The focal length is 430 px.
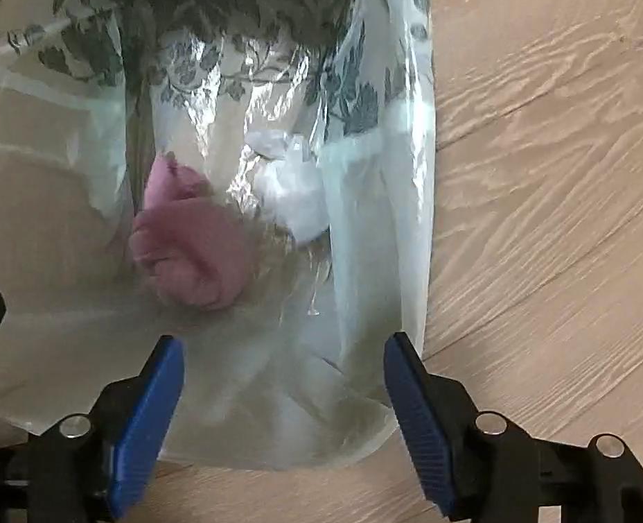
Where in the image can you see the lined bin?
(398,135)

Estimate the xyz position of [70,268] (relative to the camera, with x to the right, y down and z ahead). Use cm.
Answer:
(-13.1, 0.6, 19.7)

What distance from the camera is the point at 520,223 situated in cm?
28.8

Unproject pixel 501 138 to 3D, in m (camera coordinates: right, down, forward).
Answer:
(0.134, -0.088, 0.285)

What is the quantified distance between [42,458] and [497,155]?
12.17 inches

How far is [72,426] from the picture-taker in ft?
0.217

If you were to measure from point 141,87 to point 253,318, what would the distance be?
6.34 inches

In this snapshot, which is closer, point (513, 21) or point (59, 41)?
point (59, 41)

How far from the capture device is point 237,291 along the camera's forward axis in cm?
24.3

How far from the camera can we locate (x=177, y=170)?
23.8cm

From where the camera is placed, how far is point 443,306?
288mm

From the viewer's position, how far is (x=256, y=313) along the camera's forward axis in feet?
0.807

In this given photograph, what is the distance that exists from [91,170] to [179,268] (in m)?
0.077

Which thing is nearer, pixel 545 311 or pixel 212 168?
pixel 212 168

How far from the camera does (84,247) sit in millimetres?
209

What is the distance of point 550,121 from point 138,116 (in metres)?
0.299

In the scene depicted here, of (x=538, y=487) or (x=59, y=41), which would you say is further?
(x=59, y=41)

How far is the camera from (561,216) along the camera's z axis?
0.289 metres
